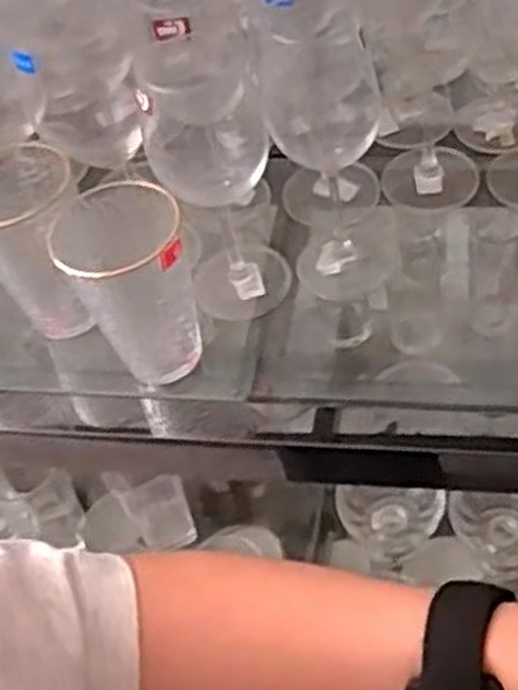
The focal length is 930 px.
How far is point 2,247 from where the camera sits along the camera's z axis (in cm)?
61.7

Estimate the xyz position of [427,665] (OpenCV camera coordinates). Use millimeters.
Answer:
(60, 111, 335)

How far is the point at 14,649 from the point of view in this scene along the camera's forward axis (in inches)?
13.31

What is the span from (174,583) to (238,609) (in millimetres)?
29

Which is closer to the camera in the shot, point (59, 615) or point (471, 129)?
point (59, 615)

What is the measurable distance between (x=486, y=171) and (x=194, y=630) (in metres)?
0.495

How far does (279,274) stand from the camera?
2.351 ft

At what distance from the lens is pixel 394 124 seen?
0.780 metres

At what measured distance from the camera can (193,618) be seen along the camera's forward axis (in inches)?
14.41

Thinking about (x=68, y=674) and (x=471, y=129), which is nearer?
(x=68, y=674)

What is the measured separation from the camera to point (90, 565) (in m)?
0.383

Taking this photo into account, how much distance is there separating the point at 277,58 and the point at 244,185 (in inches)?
7.04

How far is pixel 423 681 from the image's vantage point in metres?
0.333

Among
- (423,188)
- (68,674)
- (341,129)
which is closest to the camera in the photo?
(68,674)

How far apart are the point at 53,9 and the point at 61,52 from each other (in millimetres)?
69

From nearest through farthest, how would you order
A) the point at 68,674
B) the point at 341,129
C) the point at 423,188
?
the point at 68,674
the point at 341,129
the point at 423,188

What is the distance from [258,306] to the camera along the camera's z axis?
680 mm

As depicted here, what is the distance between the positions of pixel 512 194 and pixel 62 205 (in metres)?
0.355

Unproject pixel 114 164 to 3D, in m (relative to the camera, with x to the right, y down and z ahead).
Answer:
(-0.098, -0.124, 0.634)

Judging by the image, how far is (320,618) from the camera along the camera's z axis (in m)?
0.354

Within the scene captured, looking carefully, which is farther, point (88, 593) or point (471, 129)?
point (471, 129)

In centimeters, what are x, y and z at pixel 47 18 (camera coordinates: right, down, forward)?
(-17.9, -27.7, 78.4)

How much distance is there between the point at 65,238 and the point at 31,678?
13.12 inches
